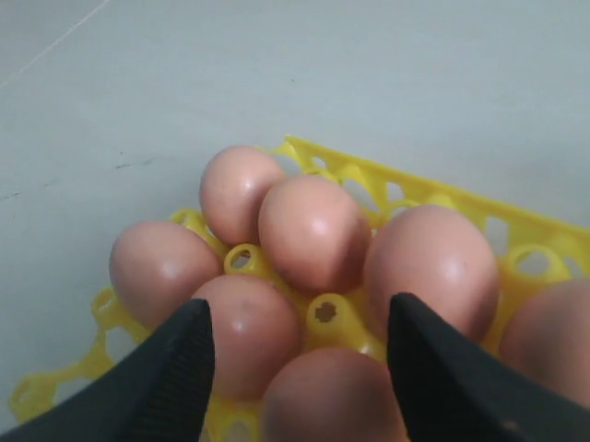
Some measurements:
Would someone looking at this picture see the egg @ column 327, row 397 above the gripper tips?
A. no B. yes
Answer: A.
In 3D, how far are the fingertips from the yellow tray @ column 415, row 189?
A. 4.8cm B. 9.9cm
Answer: B.
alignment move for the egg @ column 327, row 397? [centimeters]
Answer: 0.7cm to the right / 1.2cm down
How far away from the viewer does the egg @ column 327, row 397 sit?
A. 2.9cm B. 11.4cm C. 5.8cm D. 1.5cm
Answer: B.
